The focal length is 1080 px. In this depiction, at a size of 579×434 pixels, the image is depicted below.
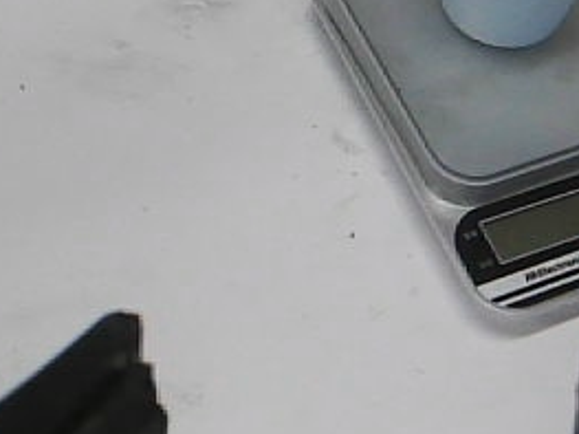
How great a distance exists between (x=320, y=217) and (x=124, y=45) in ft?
0.421

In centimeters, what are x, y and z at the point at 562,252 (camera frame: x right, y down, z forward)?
(11.0, 1.4, 43.3)

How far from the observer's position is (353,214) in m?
0.464

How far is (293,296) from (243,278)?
22 millimetres

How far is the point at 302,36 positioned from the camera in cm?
51.7

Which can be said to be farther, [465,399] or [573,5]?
[573,5]

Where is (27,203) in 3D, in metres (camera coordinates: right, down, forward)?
(-0.107, -0.006, 0.461)

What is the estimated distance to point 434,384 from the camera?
423 mm

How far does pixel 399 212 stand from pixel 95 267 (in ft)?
0.418

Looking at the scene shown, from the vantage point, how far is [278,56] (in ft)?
1.672

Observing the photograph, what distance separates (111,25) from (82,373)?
436 millimetres

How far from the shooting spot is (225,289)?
442 millimetres

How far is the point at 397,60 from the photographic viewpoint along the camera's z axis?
0.463m

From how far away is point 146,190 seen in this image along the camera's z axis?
1.532ft

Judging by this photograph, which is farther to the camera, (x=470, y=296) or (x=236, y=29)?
(x=236, y=29)

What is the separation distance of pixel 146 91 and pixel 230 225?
3.18 inches

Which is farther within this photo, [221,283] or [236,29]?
[236,29]

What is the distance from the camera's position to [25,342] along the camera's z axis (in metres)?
0.428

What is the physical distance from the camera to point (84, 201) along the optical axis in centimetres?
46.2

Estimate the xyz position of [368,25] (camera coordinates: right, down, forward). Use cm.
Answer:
(3.5, -8.4, 47.3)

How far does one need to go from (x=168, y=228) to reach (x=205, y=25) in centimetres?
11.3
